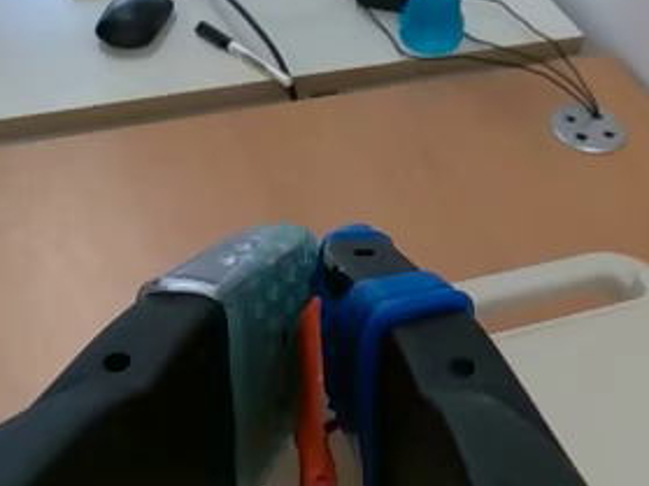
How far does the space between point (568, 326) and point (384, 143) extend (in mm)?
467

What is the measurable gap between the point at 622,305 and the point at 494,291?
6.2 cm

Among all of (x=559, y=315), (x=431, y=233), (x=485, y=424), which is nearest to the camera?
(x=485, y=424)

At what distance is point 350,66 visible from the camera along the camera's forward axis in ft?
3.020

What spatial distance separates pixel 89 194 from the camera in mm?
802

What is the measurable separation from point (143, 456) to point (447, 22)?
0.895 meters

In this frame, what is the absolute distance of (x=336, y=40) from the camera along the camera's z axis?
3.131ft

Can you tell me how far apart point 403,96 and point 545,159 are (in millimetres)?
158

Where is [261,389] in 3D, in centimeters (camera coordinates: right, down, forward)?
(-0.8, 1.8, 11.5)

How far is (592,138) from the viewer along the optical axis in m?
0.873

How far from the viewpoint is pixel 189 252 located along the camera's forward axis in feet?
2.492

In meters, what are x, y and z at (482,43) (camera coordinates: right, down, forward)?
(0.170, -0.214, 0.965)

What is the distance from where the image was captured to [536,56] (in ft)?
3.178

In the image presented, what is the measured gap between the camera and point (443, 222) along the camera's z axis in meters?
0.794

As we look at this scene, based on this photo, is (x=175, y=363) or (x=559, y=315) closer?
(x=175, y=363)

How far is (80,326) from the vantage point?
705 mm

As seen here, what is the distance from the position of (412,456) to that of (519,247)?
699mm

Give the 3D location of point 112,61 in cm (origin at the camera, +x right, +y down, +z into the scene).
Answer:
(-20.6, -17.8, 91.5)

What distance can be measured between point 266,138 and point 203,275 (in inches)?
29.78

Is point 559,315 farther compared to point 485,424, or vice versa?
point 559,315

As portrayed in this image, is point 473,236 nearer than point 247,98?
Yes

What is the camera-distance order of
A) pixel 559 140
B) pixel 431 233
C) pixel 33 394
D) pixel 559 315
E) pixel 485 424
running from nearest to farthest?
pixel 485 424 → pixel 559 315 → pixel 33 394 → pixel 431 233 → pixel 559 140

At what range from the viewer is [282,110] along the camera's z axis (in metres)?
0.888
